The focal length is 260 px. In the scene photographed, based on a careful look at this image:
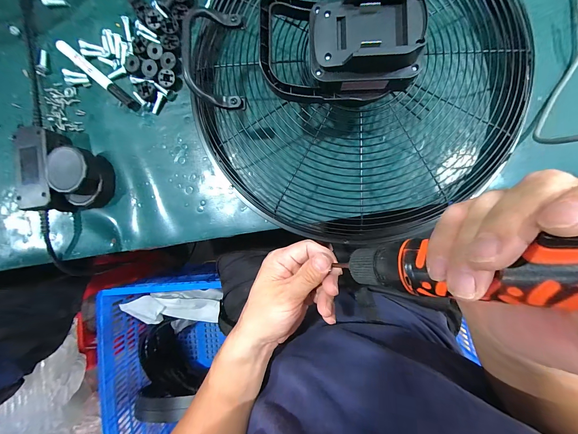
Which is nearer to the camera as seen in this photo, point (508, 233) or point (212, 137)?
point (508, 233)

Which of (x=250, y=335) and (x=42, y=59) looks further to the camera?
(x=42, y=59)

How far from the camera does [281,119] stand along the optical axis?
39.0 centimetres

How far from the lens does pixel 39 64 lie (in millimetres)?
414

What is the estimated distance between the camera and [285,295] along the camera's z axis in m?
0.270

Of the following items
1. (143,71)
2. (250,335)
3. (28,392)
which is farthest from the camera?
(28,392)

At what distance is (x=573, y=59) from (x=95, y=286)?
1.237 meters

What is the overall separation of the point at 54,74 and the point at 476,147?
2.147ft

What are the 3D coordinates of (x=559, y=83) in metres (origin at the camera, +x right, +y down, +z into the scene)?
(0.374, -0.185, 0.359)

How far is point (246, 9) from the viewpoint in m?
0.320

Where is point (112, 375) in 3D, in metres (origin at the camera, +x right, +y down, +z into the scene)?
(-0.518, 0.467, 0.761)

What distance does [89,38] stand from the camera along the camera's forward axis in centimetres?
40.3

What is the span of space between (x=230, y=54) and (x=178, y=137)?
0.485ft

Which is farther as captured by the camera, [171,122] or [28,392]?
[28,392]

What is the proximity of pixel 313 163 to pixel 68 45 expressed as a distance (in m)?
0.420

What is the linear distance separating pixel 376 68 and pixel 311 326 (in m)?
0.328

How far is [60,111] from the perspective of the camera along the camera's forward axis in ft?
1.363

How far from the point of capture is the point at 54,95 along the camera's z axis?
415 millimetres

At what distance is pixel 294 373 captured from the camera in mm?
294

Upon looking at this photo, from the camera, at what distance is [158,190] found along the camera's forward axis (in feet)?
1.246

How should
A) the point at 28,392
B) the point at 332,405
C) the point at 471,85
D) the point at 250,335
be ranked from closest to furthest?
the point at 332,405 → the point at 250,335 → the point at 471,85 → the point at 28,392

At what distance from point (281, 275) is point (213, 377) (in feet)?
0.459

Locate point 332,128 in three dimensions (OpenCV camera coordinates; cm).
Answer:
(6.6, -13.3, 38.9)
